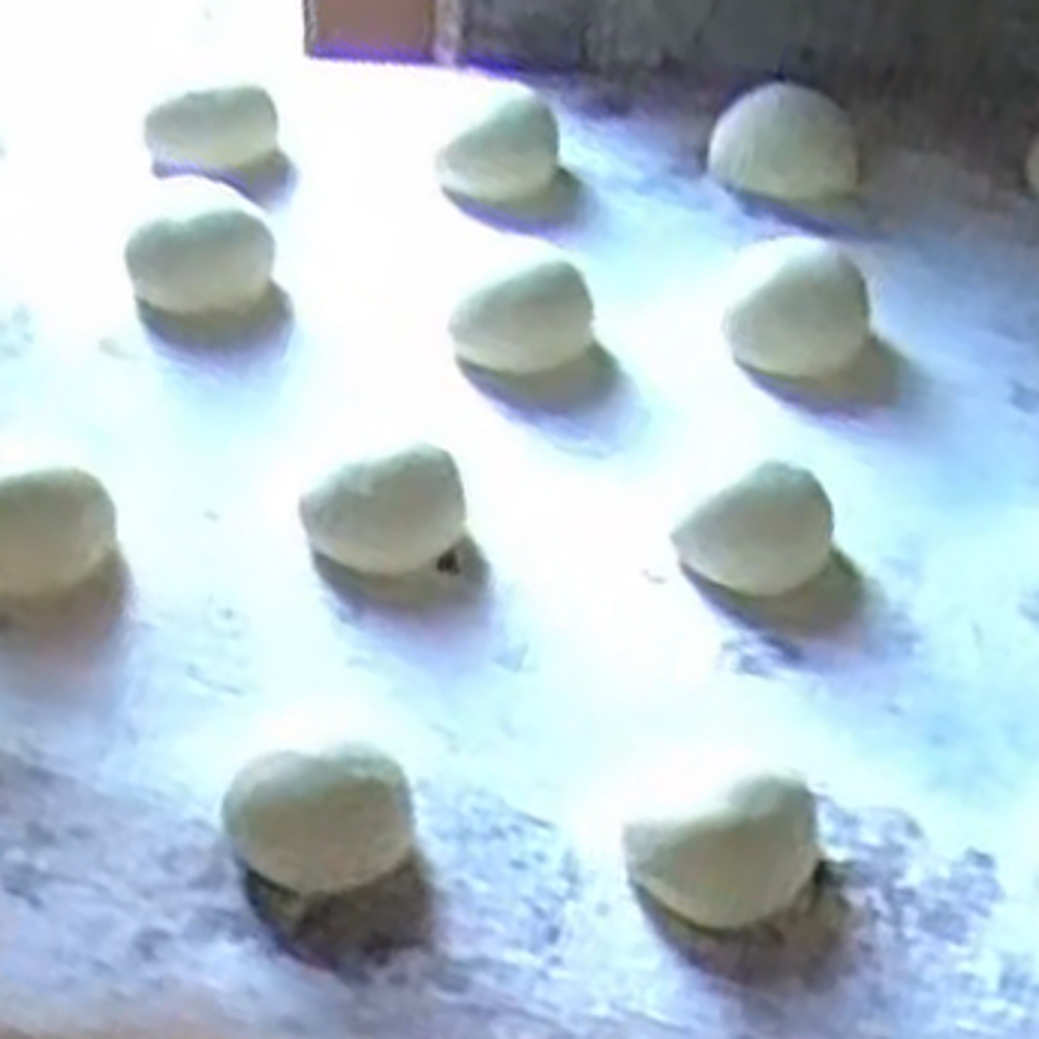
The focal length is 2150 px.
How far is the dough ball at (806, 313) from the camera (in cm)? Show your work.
Opposite edges: (722, 313), (872, 312)
Actual size ≈ 4.3 cm
Size in the image = √((872 - 722)² + (313 - 312)²) = 150 px
Distance from the camera = focal length · actual size / size in the image = 2150 · 4.3 / 150 = 61.6 cm
